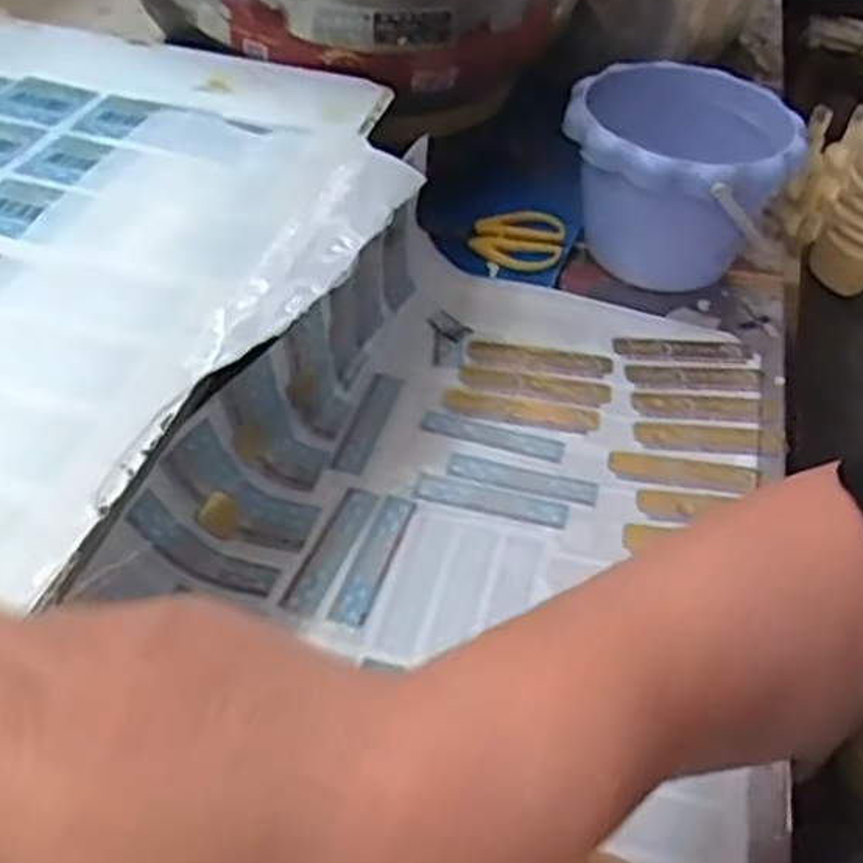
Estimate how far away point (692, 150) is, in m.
0.623
